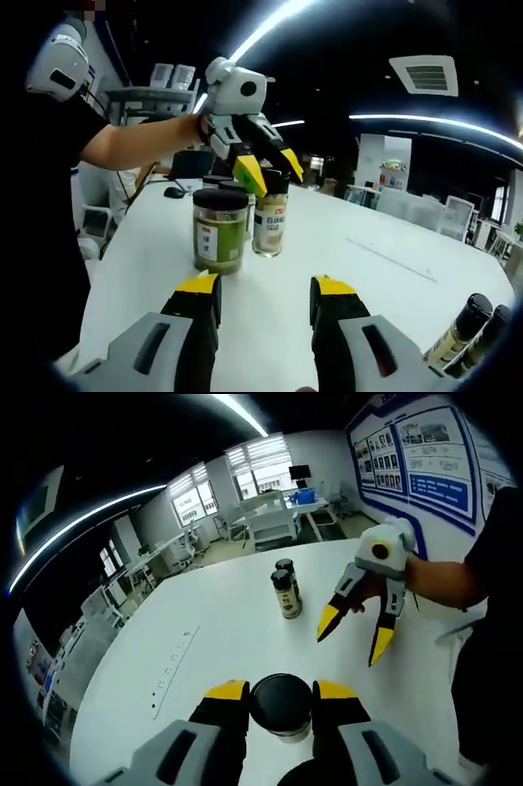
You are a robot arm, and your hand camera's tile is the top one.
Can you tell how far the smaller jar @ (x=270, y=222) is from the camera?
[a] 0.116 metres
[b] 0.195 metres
[b]
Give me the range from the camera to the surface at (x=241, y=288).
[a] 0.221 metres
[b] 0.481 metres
[a]
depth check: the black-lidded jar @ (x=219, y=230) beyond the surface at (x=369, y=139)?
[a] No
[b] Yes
[a]
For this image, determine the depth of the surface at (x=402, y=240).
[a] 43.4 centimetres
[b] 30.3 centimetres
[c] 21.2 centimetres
[a]
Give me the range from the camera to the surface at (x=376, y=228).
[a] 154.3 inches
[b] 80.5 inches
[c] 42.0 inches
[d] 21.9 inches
[d]
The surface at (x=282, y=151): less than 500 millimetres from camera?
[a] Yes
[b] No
[a]
